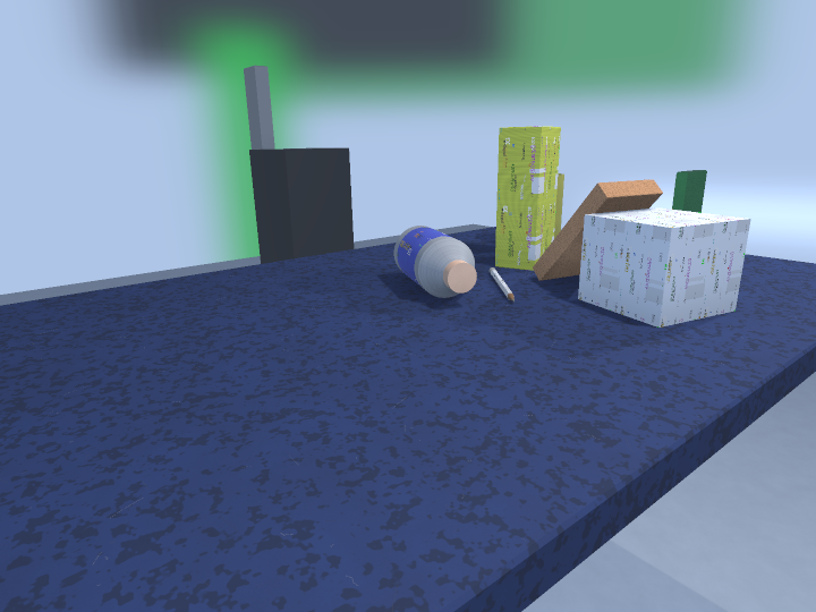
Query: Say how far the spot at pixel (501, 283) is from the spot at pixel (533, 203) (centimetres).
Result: 12.6 centimetres
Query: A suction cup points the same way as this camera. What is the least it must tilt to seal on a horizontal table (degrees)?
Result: 73 degrees
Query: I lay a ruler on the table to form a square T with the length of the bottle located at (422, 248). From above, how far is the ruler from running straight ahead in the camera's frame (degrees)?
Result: 74 degrees
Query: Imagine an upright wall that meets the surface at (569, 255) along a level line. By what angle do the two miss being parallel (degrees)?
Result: 42 degrees
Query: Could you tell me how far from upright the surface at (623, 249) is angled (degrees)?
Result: 0 degrees
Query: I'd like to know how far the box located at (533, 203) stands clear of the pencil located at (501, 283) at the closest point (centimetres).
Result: 3.5 centimetres
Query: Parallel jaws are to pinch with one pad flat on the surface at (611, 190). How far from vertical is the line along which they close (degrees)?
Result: 43 degrees
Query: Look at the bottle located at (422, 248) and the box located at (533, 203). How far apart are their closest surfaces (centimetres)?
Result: 7.9 centimetres
